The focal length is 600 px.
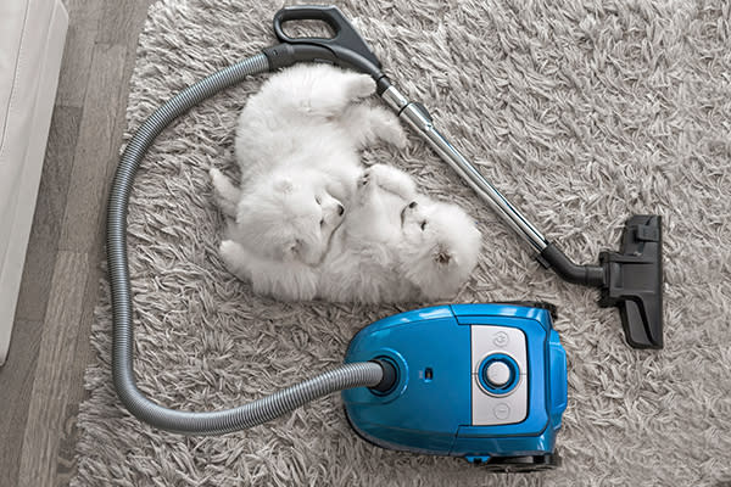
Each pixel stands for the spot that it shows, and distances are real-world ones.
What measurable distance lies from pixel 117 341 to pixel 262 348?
335 millimetres

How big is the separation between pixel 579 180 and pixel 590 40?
40 centimetres

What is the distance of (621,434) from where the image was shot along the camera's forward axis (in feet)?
4.89

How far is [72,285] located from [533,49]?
1.35 m

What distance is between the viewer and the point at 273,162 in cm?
137

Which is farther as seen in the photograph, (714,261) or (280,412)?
(714,261)

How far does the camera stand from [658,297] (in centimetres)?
146

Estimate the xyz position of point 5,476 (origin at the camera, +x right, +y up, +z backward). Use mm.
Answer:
(-861, -558, -1441)

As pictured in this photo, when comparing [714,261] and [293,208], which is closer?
[293,208]

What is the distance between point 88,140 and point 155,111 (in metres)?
0.20

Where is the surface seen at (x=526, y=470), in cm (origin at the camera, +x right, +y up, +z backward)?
(35, -49, -131)

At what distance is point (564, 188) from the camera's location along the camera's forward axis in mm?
1577

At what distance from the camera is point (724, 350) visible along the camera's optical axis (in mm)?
1527

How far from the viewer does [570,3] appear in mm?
1651

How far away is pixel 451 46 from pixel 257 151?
62 centimetres

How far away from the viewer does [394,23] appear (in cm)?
164

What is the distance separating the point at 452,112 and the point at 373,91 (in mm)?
243

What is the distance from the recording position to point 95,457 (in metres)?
1.44

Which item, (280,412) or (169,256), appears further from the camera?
(169,256)

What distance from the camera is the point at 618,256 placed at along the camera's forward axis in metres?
1.48

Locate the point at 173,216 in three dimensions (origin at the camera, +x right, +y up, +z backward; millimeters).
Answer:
(-489, 70, -1537)
